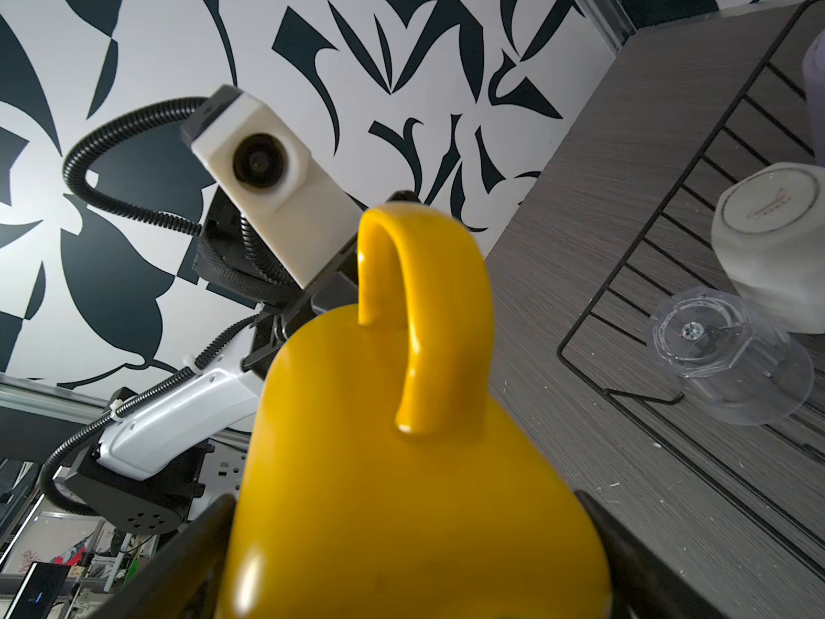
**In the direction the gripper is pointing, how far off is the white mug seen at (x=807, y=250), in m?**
0.138 m

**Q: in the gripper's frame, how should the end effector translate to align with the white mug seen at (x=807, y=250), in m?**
right by 0.234 m, up by 0.024 m

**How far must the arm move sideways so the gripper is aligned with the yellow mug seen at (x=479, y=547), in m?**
right by 0.012 m

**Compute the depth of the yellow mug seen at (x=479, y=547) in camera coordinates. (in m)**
0.060 m

